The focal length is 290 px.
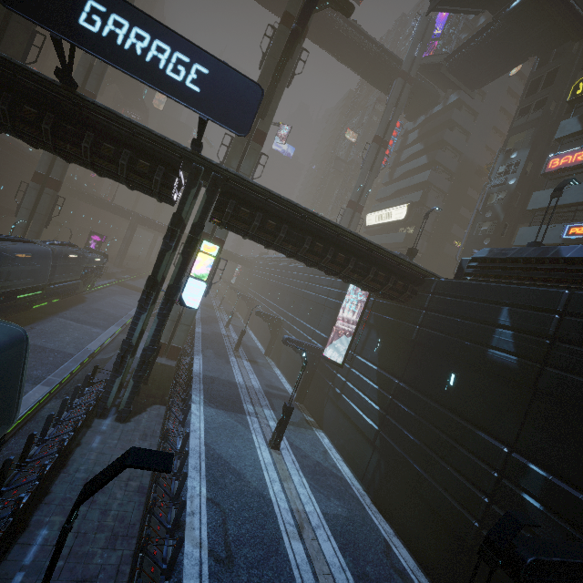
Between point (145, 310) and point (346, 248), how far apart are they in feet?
32.8

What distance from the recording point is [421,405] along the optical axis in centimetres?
1396

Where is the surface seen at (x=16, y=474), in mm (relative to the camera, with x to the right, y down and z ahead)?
(-8274, 5502, 8781)

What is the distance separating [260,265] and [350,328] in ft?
132

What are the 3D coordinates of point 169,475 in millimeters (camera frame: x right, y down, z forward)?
(-4462, 6768, 10695)

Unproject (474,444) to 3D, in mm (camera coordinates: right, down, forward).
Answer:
(7044, 5885, 11242)

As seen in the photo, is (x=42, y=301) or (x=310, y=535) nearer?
(x=310, y=535)

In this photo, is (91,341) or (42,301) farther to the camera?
(42,301)

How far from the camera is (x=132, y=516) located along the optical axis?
905 centimetres

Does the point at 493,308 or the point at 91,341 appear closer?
the point at 493,308

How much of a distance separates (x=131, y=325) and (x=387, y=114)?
1563 inches

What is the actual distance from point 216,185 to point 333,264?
6.91 m

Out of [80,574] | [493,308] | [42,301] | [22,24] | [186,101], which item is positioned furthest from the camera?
[42,301]

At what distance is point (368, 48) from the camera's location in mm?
37750

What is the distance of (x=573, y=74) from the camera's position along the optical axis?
26797 mm

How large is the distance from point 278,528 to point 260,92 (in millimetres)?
16095

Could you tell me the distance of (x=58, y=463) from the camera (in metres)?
9.73

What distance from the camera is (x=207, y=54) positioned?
33.1ft

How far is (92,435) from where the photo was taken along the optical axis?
11.7 meters

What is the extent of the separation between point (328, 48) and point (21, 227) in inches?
1678

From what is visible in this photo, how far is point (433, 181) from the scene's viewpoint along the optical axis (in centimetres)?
3966

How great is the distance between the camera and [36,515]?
8047mm

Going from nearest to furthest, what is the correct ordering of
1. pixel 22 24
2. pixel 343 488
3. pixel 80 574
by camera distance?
pixel 80 574, pixel 343 488, pixel 22 24
